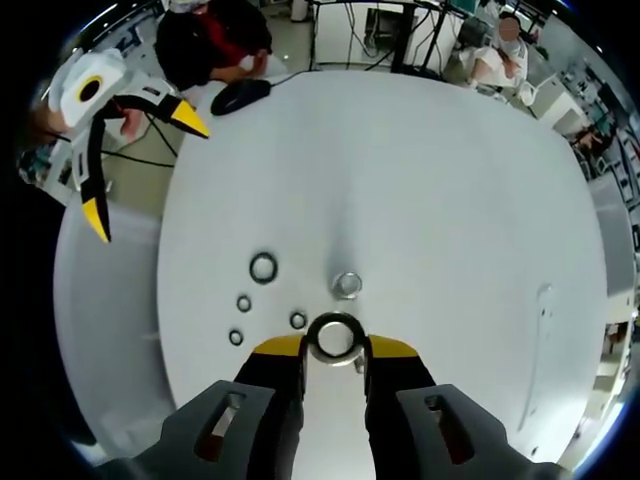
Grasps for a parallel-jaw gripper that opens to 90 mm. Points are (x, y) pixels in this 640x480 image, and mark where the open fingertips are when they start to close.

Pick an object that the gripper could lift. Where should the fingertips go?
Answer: [[337, 265], [355, 306]]

